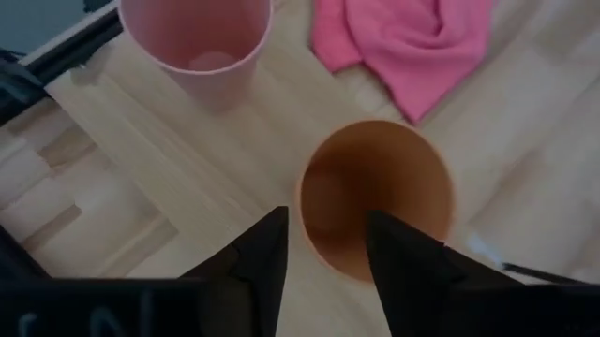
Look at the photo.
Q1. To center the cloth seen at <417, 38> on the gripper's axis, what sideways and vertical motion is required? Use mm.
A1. 116 millimeters right and 80 millimeters up

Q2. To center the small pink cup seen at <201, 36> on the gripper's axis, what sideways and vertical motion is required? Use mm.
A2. 92 millimeters left and 74 millimeters up

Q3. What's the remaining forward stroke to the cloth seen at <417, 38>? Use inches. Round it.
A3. 11 inches

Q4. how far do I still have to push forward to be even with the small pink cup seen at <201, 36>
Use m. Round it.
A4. 0.17 meters

